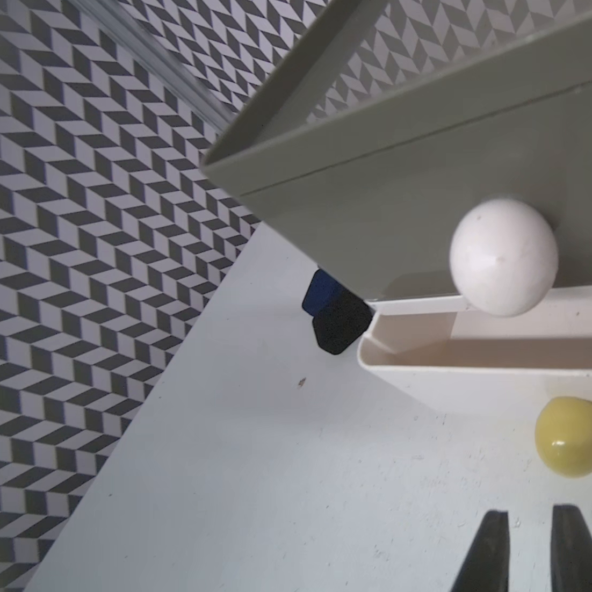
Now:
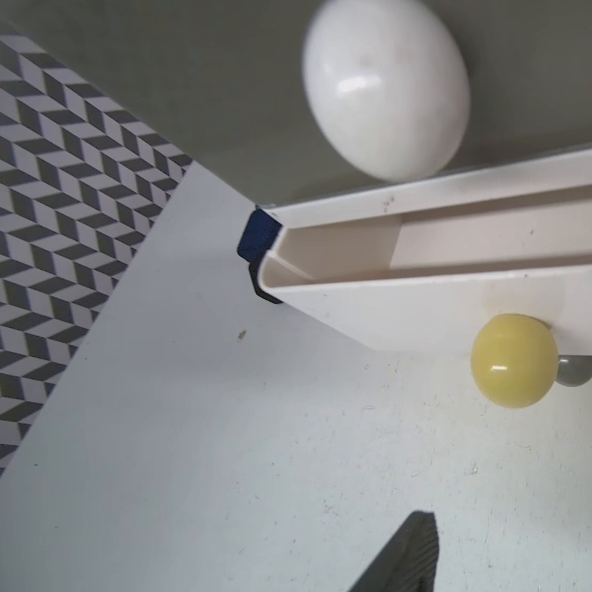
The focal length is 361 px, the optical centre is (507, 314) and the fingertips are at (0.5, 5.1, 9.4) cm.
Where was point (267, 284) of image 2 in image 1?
[364, 362]
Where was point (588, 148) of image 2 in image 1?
out of view
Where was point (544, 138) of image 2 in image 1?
out of view
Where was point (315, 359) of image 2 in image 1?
[367, 408]
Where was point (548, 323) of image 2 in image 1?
out of view
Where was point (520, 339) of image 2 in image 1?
[577, 419]
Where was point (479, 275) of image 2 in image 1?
[549, 371]
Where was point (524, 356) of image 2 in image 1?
[580, 434]
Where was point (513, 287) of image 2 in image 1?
[575, 381]
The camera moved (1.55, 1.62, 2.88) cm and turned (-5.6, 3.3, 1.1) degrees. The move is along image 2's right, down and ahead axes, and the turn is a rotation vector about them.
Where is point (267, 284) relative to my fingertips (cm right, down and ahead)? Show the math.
Match in image 1: (364, 362)
Lens distortion: small
Without the rotation = (364, 362) rotated by (5.6, -3.3, -1.1) degrees = (341, 330)
Shift in x = 341 − 267 = 74 px
Pixels from centre = 341 − 507 = -166 px
Depth = (focal length × move right − pixels from centre × move ahead) ÷ shift = (361 × 1.55 − (-166) × 2.88) ÷ 74 = (559.55 − (-478.08)) ÷ 74 = 1037.63 ÷ 74 = 14.0 cm
Right of the camera = (x − centre x) × depth ÷ focal length = (267 − 507) × 14.0 ÷ 361 = -9.3 cm
Down from the camera = (y − centre y) × depth ÷ focal length = (284 − 314) × 14.0 ÷ 361 = -1.2 cm
Offset = (right, down, depth) − fingertips = (-9.3, -1.2, 14.0) − (0.5, 5.1, 9.4) = (-9.8, -6.3, 4.6) cm
Between the fingers? no
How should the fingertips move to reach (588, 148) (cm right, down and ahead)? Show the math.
Match in image 1: out of view, so can't triangulate
Depth ≈ 8.7 cm
Right of the camera ≈ 2.0 cm
Down from the camera ≈ -3.8 cm
Offset = (right, down, depth) − fingertips = (2.0, -3.8, 8.7) − (0.5, 5.1, 9.4) = (1.5, -8.9, -0.7) cm
Between the fingers? no
